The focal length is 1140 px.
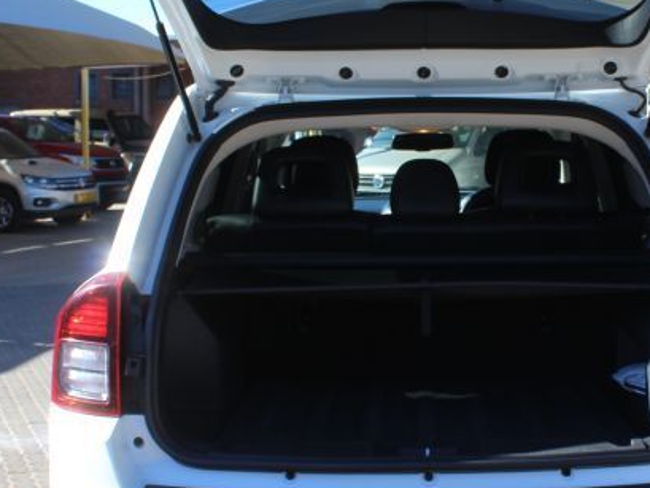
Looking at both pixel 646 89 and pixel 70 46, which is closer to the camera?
pixel 646 89

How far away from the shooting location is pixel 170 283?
3.16m

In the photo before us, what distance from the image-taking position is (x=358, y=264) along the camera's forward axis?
352 centimetres

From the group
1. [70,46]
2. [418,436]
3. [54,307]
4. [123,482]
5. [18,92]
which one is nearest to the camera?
[123,482]

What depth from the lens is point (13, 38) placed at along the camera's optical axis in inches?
766

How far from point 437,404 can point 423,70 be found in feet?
3.70

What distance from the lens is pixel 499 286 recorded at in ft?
10.9

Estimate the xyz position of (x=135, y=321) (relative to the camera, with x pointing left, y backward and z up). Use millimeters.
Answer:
(478, -2970, -198)

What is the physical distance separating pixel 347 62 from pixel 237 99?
381 mm

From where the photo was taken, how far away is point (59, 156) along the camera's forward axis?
70.1 ft

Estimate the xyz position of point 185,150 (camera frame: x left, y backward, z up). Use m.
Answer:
(0.41, -3.40, 0.27)

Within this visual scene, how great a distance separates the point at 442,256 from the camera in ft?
12.1

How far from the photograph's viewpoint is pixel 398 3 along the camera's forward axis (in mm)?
3540

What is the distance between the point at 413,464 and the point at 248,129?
4.07ft

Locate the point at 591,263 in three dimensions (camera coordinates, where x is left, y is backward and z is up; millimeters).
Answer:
(-832, -3504, -60)

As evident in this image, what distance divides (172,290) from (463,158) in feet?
14.6

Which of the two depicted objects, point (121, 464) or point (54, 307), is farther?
point (54, 307)

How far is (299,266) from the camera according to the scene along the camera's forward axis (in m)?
3.54

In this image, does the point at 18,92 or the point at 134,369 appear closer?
the point at 134,369

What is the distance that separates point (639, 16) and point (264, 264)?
1420mm

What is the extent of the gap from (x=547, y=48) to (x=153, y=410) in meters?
1.64

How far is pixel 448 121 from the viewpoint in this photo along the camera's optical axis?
365 cm

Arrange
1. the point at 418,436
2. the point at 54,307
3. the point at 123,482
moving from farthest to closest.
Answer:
the point at 54,307 > the point at 418,436 > the point at 123,482
